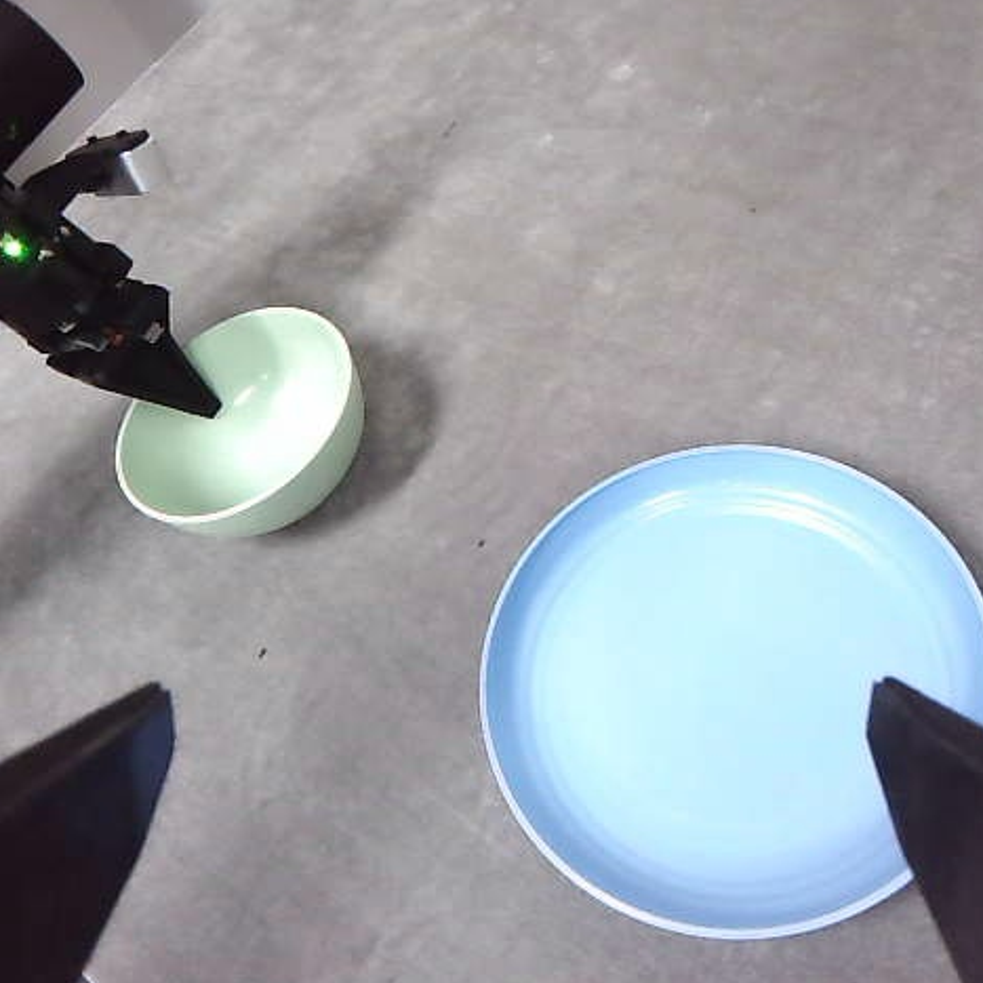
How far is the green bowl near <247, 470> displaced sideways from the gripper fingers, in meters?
Close to 0.15 m left.

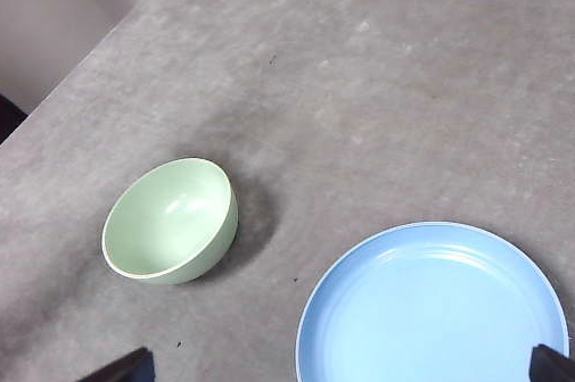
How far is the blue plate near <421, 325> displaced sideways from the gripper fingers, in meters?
Close to 0.06 m right.

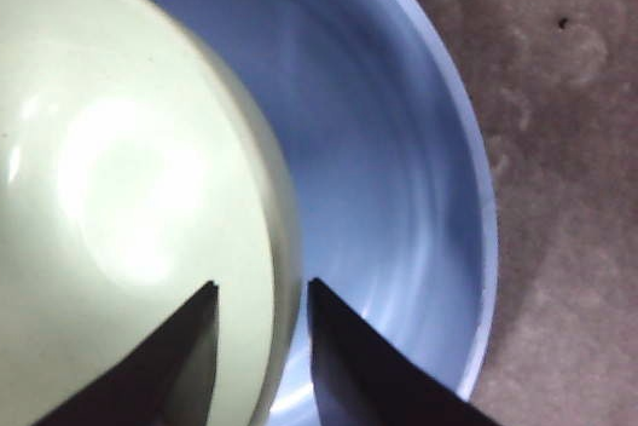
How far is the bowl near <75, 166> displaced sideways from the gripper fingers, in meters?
Close to 0.06 m left.

